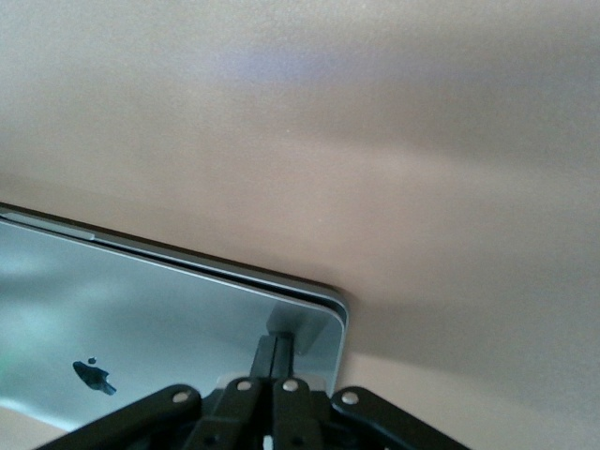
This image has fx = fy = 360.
- Figure out whether the point at (109,353) or the point at (319,401) is nearer the camera.
- The point at (319,401).
- Depth order question: does the point at (90,335) come after the point at (525,278) going away from the camera?
- Yes.
- Where in the image do you see the lid, and how far from the camera (in meters)?
- (141,309), 0.185 metres
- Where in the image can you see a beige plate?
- Can't see any beige plate.
